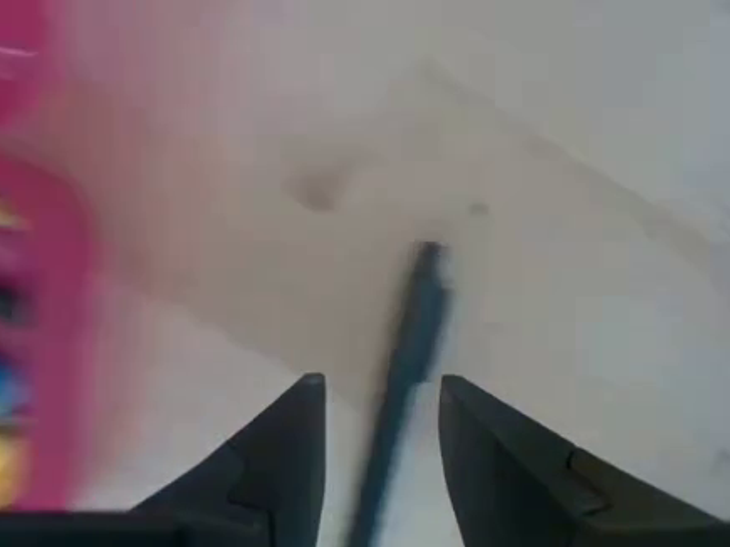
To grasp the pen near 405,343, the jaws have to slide right.
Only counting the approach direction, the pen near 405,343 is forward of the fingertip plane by 54 millimeters.
